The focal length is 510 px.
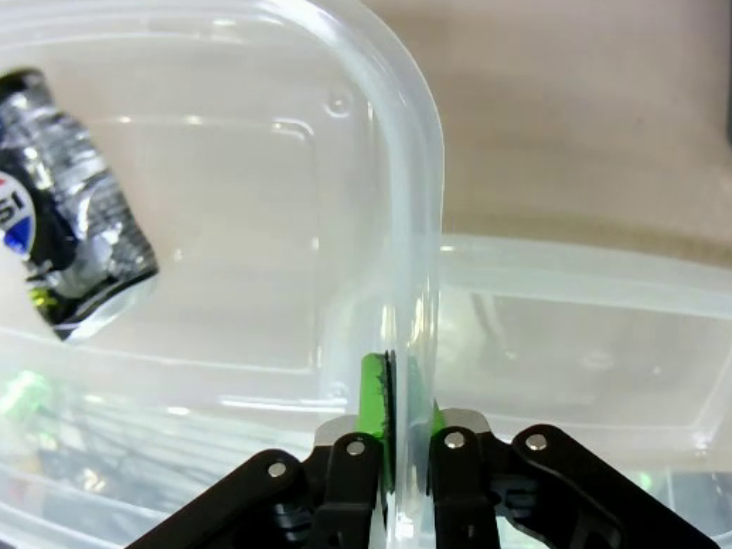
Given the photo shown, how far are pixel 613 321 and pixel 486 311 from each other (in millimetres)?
88

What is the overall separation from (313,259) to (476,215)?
0.101 m

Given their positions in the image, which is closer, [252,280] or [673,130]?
[673,130]

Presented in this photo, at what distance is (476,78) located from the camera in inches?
10.40

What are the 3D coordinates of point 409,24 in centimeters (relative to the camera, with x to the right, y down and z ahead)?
(2.3, -13.6, 25.7)

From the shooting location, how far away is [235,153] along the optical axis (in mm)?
282

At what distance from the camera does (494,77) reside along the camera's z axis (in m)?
0.262

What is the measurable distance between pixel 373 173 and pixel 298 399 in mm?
175

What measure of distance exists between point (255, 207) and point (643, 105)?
0.234 meters

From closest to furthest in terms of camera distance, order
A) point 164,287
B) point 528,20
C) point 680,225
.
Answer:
point 528,20 → point 680,225 → point 164,287

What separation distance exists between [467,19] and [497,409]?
26.6 cm

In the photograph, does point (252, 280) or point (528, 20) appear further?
point (252, 280)

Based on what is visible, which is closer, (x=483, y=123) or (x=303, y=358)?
(x=483, y=123)

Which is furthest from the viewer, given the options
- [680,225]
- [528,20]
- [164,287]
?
[164,287]

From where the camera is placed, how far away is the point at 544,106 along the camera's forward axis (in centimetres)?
26.5

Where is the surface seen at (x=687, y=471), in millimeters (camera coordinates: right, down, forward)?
(278, 173, 363)

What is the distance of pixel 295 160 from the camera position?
11.10 inches

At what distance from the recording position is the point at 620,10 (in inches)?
9.14

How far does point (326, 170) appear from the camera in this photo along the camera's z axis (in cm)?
28.3

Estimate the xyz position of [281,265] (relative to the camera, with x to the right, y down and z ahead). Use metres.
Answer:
(-0.052, -0.006, 0.311)

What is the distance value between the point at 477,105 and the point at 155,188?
0.649ft

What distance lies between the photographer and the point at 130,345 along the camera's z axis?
366 mm

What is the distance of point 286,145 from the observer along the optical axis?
278mm
